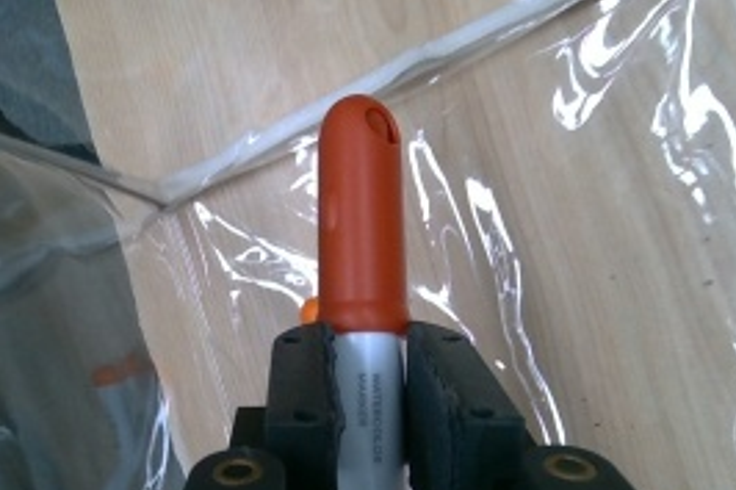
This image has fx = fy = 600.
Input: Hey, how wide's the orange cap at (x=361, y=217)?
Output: Approximately 1.8 cm
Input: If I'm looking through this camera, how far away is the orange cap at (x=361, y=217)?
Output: Approximately 12.2 cm
